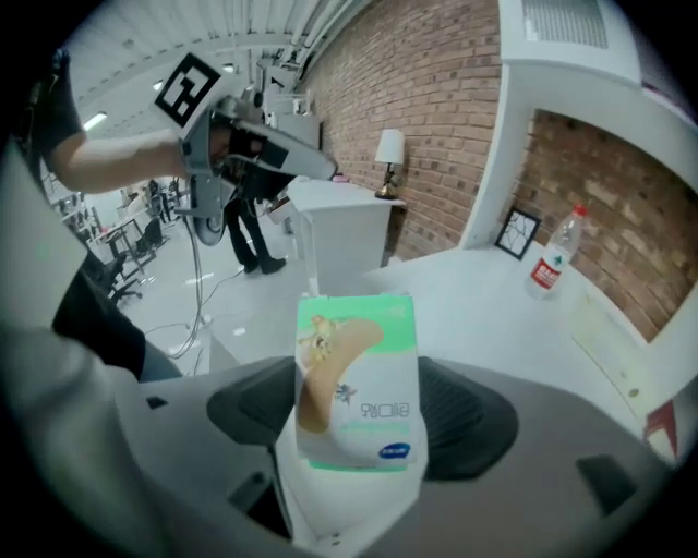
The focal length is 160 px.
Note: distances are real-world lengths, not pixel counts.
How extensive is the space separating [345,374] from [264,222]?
2.929m

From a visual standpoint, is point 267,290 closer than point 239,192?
No

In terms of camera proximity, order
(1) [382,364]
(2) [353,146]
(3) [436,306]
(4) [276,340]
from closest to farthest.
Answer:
(1) [382,364]
(3) [436,306]
(4) [276,340]
(2) [353,146]

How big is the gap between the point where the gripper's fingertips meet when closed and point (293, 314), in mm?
1099

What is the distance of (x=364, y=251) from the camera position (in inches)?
39.71

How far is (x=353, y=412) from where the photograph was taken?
0.072m

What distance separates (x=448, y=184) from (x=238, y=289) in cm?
164.3

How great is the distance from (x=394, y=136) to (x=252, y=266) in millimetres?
1540

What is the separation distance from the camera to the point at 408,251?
1.038 m

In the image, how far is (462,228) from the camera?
66.8cm

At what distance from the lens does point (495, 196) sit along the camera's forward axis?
1.149ft

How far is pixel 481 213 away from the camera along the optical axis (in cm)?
36.0

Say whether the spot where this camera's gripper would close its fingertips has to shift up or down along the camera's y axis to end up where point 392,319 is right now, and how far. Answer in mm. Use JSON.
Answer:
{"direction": "up", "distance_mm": 29}

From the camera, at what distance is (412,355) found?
0.082m

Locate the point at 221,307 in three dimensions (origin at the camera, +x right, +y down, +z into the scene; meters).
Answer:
(-1.016, 0.236, 1.053)

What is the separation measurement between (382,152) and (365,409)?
3.390 ft

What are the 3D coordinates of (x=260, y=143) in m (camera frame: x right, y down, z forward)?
(-0.085, -0.122, 0.112)

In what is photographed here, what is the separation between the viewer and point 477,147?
1.559ft

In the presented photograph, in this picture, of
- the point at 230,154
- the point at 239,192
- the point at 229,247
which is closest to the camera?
the point at 230,154

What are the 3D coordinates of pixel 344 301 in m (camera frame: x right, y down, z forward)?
(-0.006, 0.014, 0.097)

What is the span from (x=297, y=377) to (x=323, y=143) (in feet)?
8.074

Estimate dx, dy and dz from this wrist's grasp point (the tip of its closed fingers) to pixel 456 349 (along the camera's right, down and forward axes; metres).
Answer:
(0.141, 0.041, 0.078)

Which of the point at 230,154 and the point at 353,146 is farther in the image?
the point at 353,146

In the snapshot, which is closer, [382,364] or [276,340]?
[382,364]

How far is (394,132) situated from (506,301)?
3.023 ft

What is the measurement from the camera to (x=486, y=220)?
397 millimetres

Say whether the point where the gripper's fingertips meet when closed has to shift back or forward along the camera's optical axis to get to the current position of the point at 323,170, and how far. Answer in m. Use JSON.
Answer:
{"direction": "forward", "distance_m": 0.045}
